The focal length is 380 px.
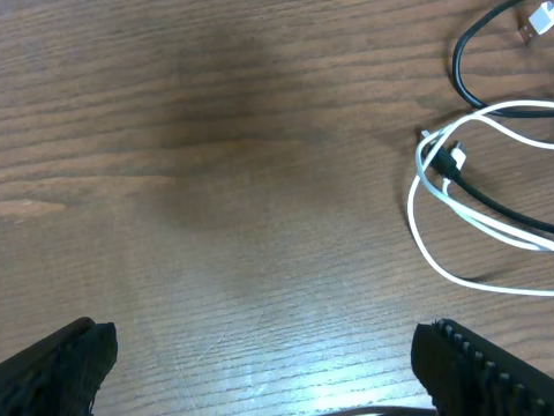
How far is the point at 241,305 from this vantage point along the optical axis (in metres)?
0.24

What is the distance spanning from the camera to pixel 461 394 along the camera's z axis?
0.268ft

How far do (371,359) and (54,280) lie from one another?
20.7 cm

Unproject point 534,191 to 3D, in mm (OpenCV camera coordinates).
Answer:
(168, -11, 248)

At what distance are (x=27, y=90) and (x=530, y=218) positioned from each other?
0.34m

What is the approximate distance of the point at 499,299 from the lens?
24.1cm

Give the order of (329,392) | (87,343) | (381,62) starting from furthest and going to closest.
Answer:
(381,62) → (329,392) → (87,343)

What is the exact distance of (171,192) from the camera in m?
0.24

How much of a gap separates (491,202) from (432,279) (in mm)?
62

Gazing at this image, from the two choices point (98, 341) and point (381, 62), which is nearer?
point (98, 341)

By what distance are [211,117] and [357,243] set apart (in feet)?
0.41

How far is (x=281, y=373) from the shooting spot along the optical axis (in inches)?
9.18

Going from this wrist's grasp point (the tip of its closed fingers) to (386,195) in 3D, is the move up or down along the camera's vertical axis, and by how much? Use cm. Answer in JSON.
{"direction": "up", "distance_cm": 4.2}

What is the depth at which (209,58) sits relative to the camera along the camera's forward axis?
250mm

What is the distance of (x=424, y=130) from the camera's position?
24.9cm

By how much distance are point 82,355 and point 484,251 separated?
239 millimetres

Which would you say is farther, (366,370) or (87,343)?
(366,370)

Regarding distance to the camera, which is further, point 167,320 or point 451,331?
point 167,320

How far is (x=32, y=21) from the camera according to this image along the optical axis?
250mm

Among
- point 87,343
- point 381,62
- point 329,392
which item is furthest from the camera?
point 381,62

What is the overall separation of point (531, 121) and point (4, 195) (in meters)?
0.35

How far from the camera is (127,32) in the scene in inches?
9.86

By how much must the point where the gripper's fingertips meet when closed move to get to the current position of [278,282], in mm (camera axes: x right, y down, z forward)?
(5, 13, 143)

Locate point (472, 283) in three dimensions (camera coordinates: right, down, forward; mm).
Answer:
(124, 48, 240)

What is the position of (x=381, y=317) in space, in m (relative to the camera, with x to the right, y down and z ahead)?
(0.066, 0.069, 0.238)

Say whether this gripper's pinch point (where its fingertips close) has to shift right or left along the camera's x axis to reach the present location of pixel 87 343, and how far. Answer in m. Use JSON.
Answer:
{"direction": "left", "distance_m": 0.040}

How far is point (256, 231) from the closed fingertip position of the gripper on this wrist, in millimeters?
147
